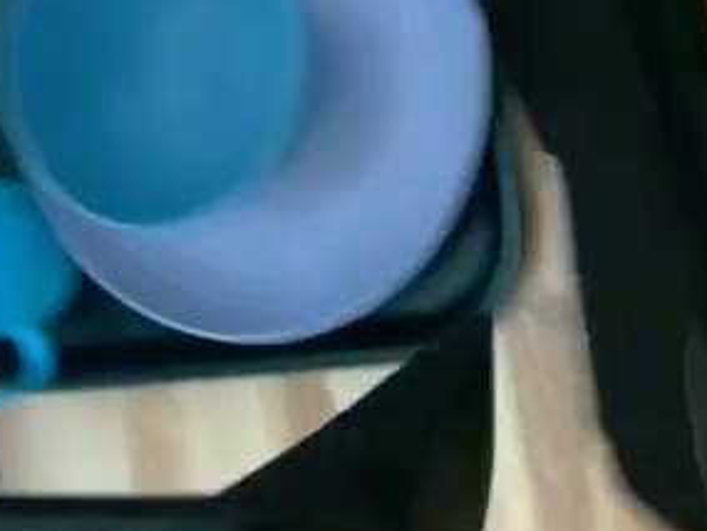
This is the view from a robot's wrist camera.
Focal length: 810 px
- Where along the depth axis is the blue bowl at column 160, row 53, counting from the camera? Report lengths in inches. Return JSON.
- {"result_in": 16.6}
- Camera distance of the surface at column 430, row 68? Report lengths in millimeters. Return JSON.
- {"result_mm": 384}
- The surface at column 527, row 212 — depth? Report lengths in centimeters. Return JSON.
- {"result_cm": 37.6}
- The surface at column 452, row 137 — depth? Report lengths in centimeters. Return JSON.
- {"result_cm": 37.5}
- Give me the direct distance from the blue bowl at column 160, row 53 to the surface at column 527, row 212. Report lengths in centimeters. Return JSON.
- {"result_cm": 20.0}
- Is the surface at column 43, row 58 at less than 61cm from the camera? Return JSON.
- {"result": true}
